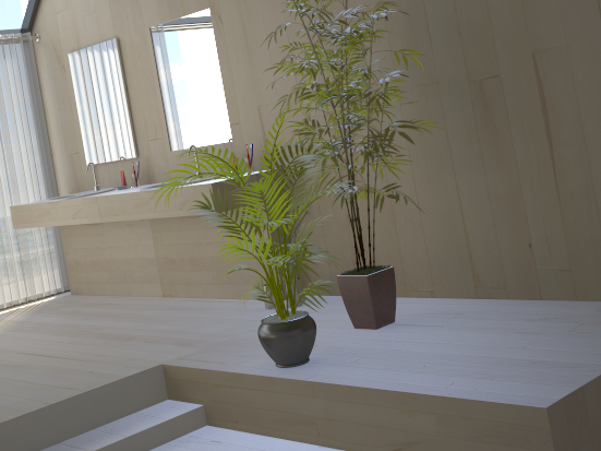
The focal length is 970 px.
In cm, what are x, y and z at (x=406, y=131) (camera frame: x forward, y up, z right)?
(514, 50, 56)

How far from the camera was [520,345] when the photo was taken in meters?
4.06

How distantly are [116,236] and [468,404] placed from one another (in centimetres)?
403

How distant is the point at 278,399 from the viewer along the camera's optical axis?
165 inches

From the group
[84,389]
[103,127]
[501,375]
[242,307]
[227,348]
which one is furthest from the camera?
[103,127]

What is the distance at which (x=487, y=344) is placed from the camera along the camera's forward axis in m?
4.15

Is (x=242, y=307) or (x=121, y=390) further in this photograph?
(x=242, y=307)

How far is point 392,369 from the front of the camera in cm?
400

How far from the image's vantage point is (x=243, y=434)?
437 cm

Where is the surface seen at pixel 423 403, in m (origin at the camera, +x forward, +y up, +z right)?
(3.63, -0.63, 0.44)

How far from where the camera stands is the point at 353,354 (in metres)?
4.34

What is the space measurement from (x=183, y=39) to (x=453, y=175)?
7.27ft

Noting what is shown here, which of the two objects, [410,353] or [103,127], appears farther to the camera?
[103,127]

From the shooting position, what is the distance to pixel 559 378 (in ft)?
11.7

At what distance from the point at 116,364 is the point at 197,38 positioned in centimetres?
229

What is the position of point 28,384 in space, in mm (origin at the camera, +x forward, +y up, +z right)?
(4758, -774, -1327)

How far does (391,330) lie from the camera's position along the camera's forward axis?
15.3 ft

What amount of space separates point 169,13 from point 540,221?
2912mm

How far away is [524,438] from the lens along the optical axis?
11.0 feet

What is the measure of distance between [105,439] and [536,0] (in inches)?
109

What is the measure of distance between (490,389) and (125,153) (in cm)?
402

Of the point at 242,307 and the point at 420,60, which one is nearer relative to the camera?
the point at 420,60

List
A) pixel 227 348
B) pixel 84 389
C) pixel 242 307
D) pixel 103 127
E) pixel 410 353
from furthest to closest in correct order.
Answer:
pixel 103 127 > pixel 242 307 > pixel 227 348 > pixel 84 389 > pixel 410 353
